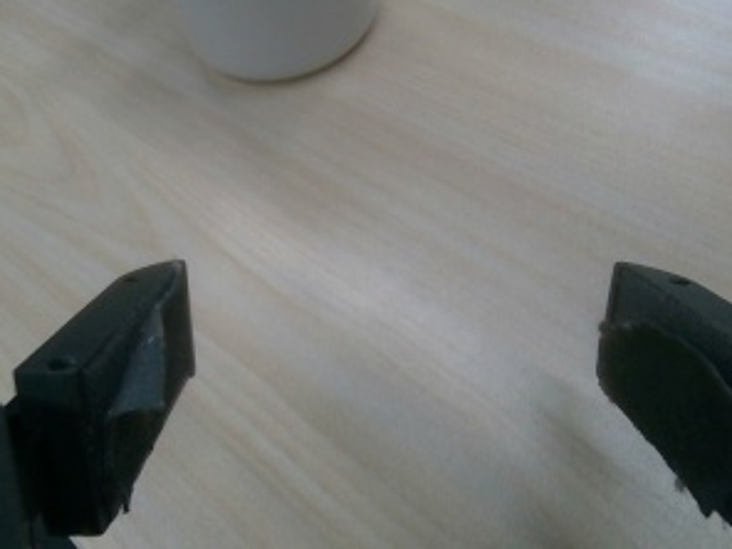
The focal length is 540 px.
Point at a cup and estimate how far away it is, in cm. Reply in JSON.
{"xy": [268, 13], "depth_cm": 16.5}
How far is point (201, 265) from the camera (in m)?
0.152
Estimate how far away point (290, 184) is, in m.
0.161
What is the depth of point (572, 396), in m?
0.119
